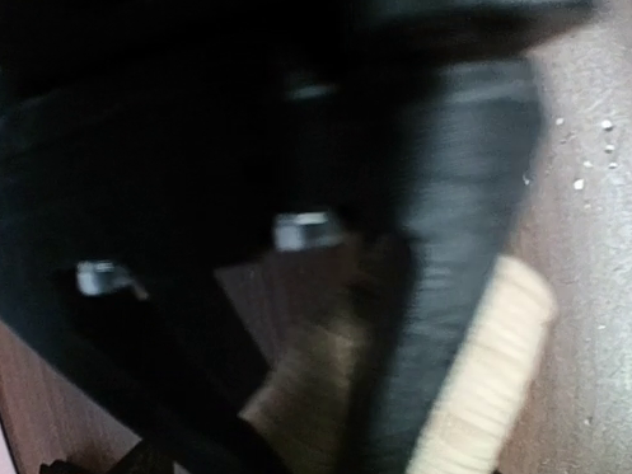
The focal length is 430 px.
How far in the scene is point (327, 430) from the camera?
0.07 m

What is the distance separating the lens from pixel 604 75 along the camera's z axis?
12.3cm

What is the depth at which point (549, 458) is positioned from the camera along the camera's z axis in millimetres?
131

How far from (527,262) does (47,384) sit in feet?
0.89

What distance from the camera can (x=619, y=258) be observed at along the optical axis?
4.87 inches

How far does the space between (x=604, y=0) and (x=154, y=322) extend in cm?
17.8

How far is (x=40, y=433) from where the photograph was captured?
0.23 meters

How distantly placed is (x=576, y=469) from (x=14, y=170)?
0.609 feet

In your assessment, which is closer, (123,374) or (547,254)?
(123,374)

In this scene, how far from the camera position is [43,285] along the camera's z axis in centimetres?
3.7

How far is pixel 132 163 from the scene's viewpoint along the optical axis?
0.111 ft

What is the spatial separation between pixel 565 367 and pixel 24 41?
0.17m

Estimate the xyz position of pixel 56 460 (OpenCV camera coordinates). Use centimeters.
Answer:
(-16.7, 14.5, 21.6)

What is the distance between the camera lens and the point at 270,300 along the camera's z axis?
168mm

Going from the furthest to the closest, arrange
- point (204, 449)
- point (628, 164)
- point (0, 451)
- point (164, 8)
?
point (0, 451), point (628, 164), point (204, 449), point (164, 8)

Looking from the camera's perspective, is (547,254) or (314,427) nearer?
(314,427)

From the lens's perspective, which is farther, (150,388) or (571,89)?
(571,89)

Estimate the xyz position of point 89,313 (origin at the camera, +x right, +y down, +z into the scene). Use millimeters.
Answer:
(-24, 8, 41)

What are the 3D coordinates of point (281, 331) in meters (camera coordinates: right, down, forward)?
(-0.013, 0.037, 0.167)

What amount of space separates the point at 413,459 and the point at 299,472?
0.071ft

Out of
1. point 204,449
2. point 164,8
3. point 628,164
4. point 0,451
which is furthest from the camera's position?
point 0,451

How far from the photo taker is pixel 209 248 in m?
0.04
